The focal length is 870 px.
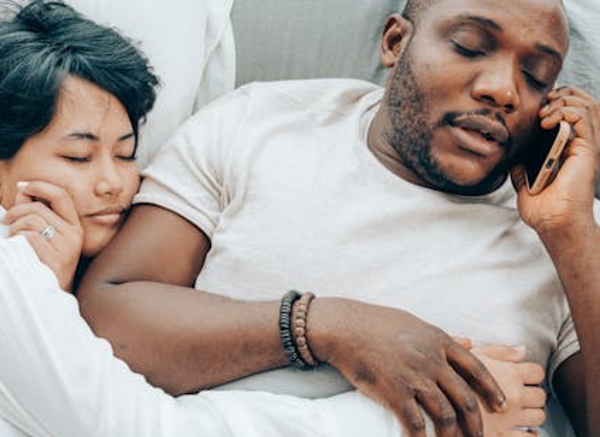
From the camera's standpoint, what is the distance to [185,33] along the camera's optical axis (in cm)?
147

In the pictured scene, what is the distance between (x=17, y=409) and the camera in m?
1.04

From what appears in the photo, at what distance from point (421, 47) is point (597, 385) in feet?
1.86

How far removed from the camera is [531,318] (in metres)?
1.27

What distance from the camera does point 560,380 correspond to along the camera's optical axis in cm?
128

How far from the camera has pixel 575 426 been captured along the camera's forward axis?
1252 millimetres

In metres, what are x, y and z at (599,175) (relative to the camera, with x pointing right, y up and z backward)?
(0.47, 0.07, -1.40)

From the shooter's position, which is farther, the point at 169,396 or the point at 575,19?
the point at 575,19

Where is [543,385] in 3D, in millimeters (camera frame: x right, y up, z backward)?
(363, -250, -1316)

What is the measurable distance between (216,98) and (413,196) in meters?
0.41

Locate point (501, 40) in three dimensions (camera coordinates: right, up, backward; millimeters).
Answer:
(298, 264, -1341)

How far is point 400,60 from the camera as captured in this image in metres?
1.40

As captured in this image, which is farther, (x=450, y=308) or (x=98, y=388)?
(x=450, y=308)

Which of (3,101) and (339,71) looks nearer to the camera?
(3,101)

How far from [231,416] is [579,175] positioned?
61 cm

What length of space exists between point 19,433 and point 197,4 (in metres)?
0.78

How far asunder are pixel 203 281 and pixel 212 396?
10.2 inches

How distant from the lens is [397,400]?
109 centimetres

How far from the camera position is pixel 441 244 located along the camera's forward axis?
51.9 inches

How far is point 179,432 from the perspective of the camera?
103cm

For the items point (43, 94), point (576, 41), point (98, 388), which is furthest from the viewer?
point (576, 41)

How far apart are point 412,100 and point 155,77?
1.33 ft

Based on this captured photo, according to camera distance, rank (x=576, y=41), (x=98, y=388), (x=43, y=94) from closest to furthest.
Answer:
(x=98, y=388) < (x=43, y=94) < (x=576, y=41)
